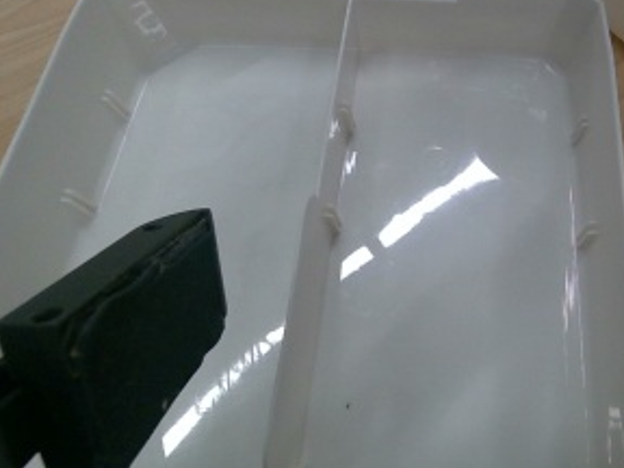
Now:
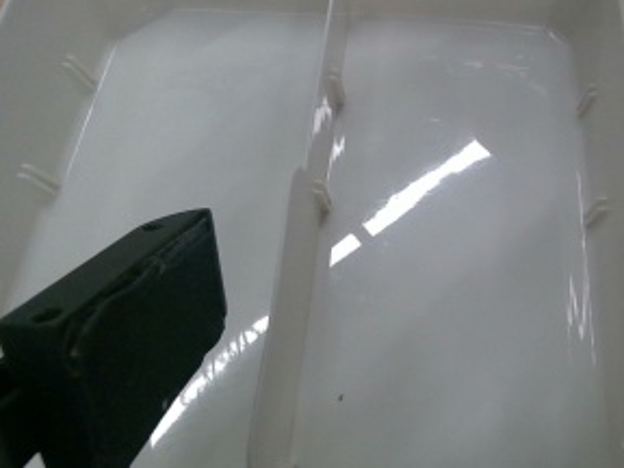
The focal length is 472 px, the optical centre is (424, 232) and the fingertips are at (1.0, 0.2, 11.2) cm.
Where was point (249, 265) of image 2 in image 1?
[265, 282]
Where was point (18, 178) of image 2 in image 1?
[60, 202]
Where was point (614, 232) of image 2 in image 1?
[602, 254]
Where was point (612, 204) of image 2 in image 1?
[601, 228]
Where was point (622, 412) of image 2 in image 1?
[608, 416]
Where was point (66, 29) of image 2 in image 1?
[104, 67]
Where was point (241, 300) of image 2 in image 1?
[257, 315]
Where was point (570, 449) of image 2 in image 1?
[559, 453]
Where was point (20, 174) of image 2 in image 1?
[63, 198]
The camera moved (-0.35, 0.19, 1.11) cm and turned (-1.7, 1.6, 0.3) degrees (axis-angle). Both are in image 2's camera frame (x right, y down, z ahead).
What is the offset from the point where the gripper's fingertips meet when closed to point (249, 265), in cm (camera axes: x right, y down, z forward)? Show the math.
Match in image 1: (265, 282)
Lens distortion: small
With the camera's turn undone = (265, 282) rotated by (1.7, -1.6, -0.3) degrees = (251, 269)
Parallax in y = 269 - 265 = 4 px, too small to triangulate
Depth ~ 13.7 cm
Right of the camera = (x - centre x) * depth / focal length = (249 - 424) * 13.7 / 472 = -5.1 cm
Down from the camera = (y - centre y) * depth / focal length = (265 - 232) * 13.7 / 472 = 1.0 cm
Offset = (right, down, depth) - fingertips = (-5.1, 1.0, 13.7) - (1.0, 0.2, 11.2) = (-6.1, 0.8, 2.5) cm
Would closing now pinch that exact spot? no
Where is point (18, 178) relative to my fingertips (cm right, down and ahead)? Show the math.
Match in image 1: (60, 202)
Lens distortion: small
With the camera's turn undone = (60, 202) rotated by (1.7, -1.6, -0.3) degrees = (37, 189)
Parallax in x = 37 - 18 = 19 px
Pixels from centre = 37 - 424 = -387 px
Depth = (focal length * move right - pixels from centre * move ahead) / parallax = (472 * (-0.35) - (-387) * 1.11) / 19 = (-165.2 - (-429.57)) / 19 = 264.37 / 19 = 13.9 cm
Right of the camera = (x - centre x) * depth / focal length = (18 - 424) * 13.9 / 472 = -12.0 cm
Down from the camera = (y - centre y) * depth / focal length = (178 - 232) * 13.9 / 472 = -1.6 cm
Offset = (right, down, depth) - fingertips = (-12.0, -1.6, 13.9) - (1.0, 0.2, 11.2) = (-13.0, -1.8, 2.7) cm
Would closing now pinch that exact spot? no
